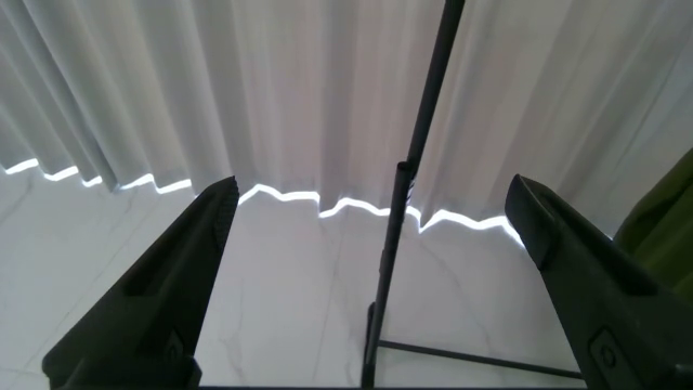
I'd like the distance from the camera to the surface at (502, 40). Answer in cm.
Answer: 96.7 centimetres
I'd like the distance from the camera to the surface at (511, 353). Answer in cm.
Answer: 106.3 centimetres
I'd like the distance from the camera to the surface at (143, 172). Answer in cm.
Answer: 145.5 centimetres
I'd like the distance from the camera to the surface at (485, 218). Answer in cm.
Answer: 141.7 centimetres
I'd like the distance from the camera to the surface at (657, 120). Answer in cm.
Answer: 101.0 centimetres
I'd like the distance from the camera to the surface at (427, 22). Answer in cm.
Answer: 96.6 centimetres
